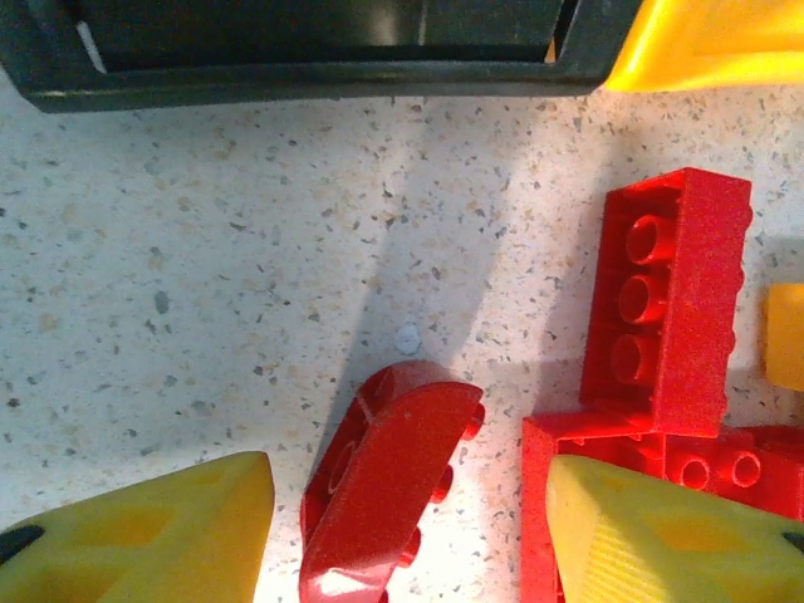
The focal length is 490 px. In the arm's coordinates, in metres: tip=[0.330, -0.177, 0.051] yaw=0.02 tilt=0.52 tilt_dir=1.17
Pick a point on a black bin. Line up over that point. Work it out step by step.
Black bin: at (314, 62)
Where the gripper would land: (396, 461)
Offset right in the image ≈ -0.018 m
Offset up in the image ≈ 0.081 m
Image right, in the arm's axes = (cos(yaw), sin(yaw)) = (cos(0.02), sin(0.02)) = (1.000, 0.020)
Image up, in the arm's axes = (-sin(yaw), cos(yaw)) = (-0.020, 1.000)
Move = offset right × image right + offset up × image up = -0.018 × (1.000, 0.020) + 0.081 × (-0.020, 1.000) = (-0.020, 0.081) m
Target = tip + move = (0.330, -0.177) + (-0.020, 0.081) = (0.310, -0.096) m
Length of the move = √((-0.020)² + 0.081²) = 0.083 m
Lined up to begin with (within 0.02 m)? 0.083 ≥ 0.02, so no
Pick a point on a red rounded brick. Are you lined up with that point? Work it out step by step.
Red rounded brick: at (390, 490)
Where the gripper would land: (396, 461)
Offset right in the image ≈ -0.001 m
Offset up in the image ≈ -0.007 m
Image right, in the arm's axes = (cos(yaw), sin(yaw)) = (cos(0.02), sin(0.02)) = (1.000, 0.020)
Image up, in the arm's axes = (-sin(yaw), cos(yaw)) = (-0.020, 1.000)
Move = offset right × image right + offset up × image up = -0.001 × (1.000, 0.020) + (-0.007) × (-0.020, 1.000) = (-0.001, -0.007) m
Target = tip + move = (0.330, -0.177) + (-0.001, -0.007) = (0.329, -0.184) m
Length of the move = √((-0.001)² + (-0.007)²) = 0.007 m
Lined up (within 0.02 m)? 0.007 < 0.02, so yes
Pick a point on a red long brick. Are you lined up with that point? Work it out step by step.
Red long brick: at (666, 302)
Where the gripper would land: (396, 461)
Offset right in the image ≈ 0.070 m
Offset up in the image ≈ 0.034 m
Image right, in the arm's axes = (cos(yaw), sin(yaw)) = (cos(0.02), sin(0.02)) = (1.000, 0.020)
Image up, in the arm's axes = (-sin(yaw), cos(yaw)) = (-0.020, 1.000)
Move = offset right × image right + offset up × image up = 0.070 × (1.000, 0.020) + 0.034 × (-0.020, 1.000) = (0.069, 0.035) m
Target = tip + move = (0.330, -0.177) + (0.069, 0.035) = (0.399, -0.142) m
Length of the move = √(0.069² + 0.035²) = 0.077 m
Lined up (within 0.02 m)? 0.077 ≥ 0.02, so no
